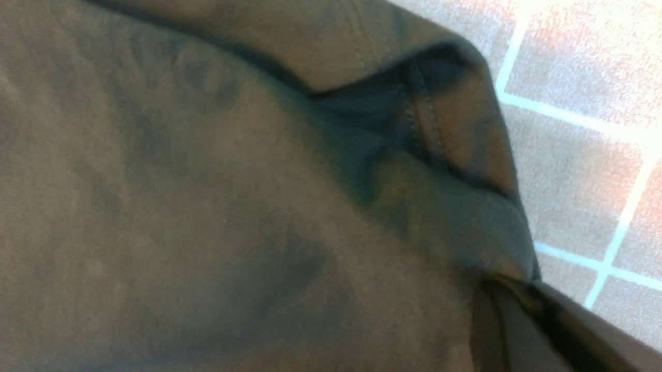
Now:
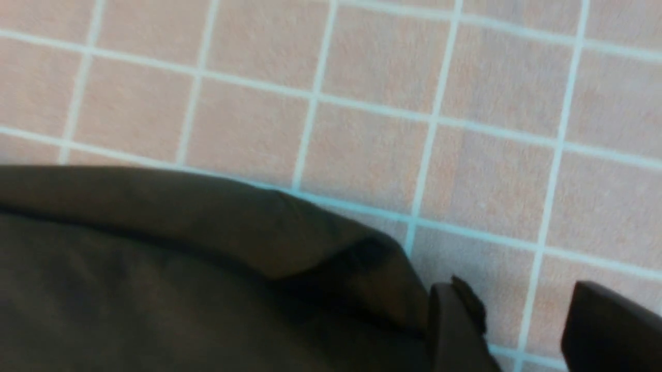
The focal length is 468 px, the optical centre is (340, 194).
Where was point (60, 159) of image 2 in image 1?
out of view
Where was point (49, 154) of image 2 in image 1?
out of view
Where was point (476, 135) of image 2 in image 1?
out of view
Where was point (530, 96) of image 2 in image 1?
out of view
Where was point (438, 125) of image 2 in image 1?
out of view
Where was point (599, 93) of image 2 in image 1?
out of view
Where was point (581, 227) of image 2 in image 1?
out of view
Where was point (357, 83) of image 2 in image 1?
out of view
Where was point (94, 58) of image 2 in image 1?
out of view
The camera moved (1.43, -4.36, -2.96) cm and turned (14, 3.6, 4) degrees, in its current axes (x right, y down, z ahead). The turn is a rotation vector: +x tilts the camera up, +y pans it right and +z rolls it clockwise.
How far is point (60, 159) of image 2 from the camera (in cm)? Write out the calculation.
Match in image 1: out of view, so can't triangulate
Depth by eye ≈ 19.0 cm
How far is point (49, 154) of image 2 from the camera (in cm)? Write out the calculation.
Match in image 1: out of view, so can't triangulate
Depth by eye ≈ 19.1 cm
